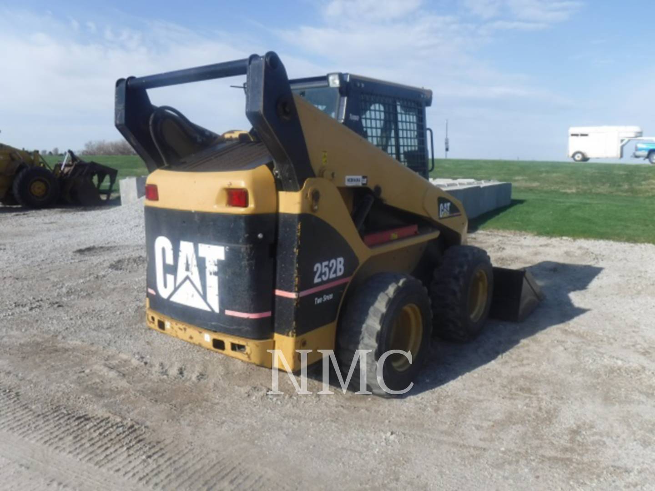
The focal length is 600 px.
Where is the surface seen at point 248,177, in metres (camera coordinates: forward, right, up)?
(3.68, -0.48, 0.42)

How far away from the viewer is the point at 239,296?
382 centimetres

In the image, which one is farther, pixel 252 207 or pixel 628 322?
pixel 628 322

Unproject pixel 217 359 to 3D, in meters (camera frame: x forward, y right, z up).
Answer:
(5.06, -0.93, -0.96)

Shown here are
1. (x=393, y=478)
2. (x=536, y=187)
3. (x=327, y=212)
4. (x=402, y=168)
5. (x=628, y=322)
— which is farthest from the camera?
(x=536, y=187)

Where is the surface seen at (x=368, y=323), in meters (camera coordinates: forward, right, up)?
(4.11, 0.28, -0.53)

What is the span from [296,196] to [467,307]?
238 centimetres

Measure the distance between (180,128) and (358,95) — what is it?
1456 mm

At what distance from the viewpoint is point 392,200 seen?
477cm

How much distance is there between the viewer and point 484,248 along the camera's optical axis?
1029 cm

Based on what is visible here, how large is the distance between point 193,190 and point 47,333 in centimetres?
279

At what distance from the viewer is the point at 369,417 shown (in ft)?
13.3

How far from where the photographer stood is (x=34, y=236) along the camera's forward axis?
39.7 ft

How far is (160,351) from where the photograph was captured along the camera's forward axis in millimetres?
5250

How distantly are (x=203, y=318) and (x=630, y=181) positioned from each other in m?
21.4

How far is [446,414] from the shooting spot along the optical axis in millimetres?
4121

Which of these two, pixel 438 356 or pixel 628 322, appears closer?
pixel 438 356

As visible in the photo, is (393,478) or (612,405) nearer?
(393,478)

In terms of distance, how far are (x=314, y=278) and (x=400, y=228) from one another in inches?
53.1

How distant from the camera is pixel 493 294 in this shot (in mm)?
6211

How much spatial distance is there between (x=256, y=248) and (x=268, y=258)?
0.11m

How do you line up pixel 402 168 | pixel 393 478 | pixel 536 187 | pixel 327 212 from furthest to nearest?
pixel 536 187 > pixel 402 168 > pixel 327 212 > pixel 393 478

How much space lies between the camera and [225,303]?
3.88 m
